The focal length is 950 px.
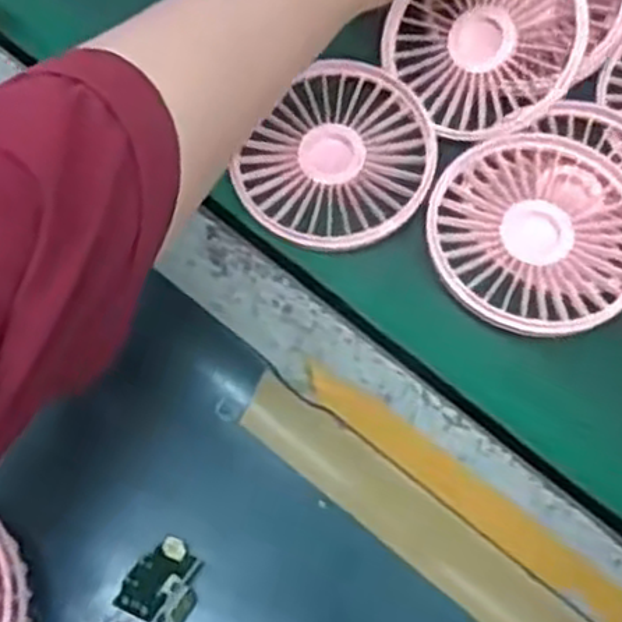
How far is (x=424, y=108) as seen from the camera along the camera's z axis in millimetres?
425

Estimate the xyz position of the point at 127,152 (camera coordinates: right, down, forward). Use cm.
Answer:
(-5.4, -4.6, 26.8)

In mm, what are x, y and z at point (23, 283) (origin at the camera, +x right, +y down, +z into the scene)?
(-79, -7, 250)

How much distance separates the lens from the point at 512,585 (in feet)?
1.170

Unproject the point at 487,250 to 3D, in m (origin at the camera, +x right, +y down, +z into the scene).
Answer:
(0.071, -0.026, 0.401)

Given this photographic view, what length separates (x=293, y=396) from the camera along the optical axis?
0.376 metres

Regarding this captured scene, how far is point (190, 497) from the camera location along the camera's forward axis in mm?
372

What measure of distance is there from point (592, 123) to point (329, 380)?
0.170 m

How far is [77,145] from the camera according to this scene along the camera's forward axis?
0.838ft

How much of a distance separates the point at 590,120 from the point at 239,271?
173 millimetres

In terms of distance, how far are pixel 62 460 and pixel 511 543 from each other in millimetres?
184

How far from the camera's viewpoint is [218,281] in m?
0.391

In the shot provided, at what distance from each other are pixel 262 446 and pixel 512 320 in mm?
113

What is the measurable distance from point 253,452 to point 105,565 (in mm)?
72

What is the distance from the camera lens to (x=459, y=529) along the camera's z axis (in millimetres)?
362

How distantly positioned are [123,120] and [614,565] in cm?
24.1

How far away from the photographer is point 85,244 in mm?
255

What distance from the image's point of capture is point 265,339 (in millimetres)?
383
